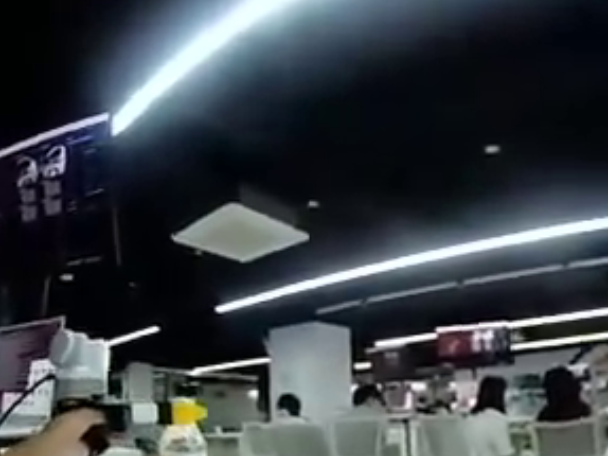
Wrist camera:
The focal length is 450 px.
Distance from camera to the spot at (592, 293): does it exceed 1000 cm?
no

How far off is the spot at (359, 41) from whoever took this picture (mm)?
2588 mm

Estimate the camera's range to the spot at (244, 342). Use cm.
545.4 cm

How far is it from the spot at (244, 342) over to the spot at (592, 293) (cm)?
432.5 cm

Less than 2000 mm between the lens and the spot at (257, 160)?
no

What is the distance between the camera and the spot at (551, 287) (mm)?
4756 mm

